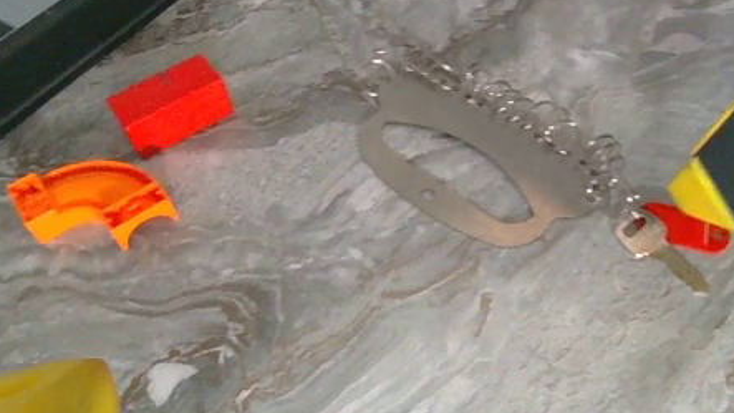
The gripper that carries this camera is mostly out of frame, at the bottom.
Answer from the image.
- the red block left/right of gripper: left
- the silver key left/right of gripper: right
- the red key tag left/right of gripper: right
